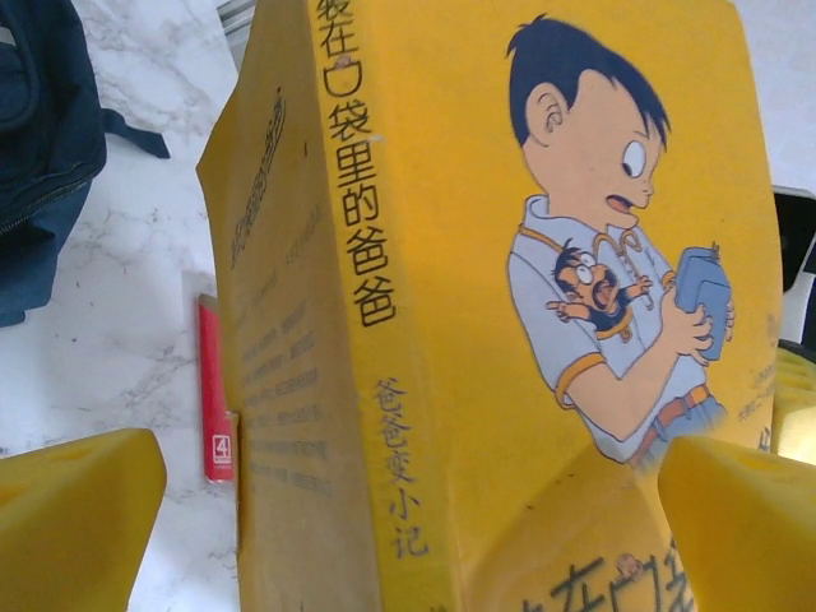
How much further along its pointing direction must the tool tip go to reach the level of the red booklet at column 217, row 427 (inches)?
9.1 inches

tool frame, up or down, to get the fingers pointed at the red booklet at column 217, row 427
down

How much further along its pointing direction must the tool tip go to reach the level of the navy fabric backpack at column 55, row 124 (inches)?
8.1 inches

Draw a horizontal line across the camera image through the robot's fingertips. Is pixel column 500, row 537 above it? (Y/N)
N

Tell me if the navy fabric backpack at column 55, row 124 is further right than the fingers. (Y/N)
N

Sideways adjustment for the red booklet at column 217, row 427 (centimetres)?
15.9 centimetres to the left

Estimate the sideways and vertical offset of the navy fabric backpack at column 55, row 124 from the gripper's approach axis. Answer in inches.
7.6 inches to the left / 1.0 inches up

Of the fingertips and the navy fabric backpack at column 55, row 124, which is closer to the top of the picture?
the navy fabric backpack at column 55, row 124

